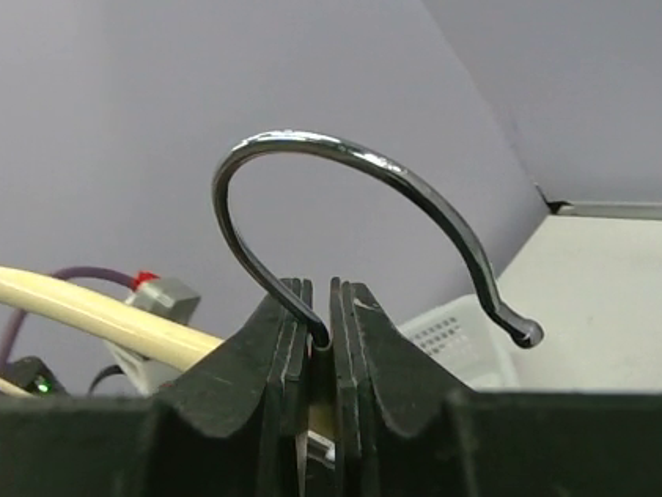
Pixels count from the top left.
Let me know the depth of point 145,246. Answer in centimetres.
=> Around 72.8 centimetres
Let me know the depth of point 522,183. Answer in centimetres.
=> Around 104.0 centimetres
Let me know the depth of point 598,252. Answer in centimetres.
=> Around 88.1 centimetres
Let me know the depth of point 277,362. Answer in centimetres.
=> Around 9.4 centimetres
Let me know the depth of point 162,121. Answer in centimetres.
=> Around 72.7 centimetres
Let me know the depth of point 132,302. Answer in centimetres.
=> Around 36.1 centimetres
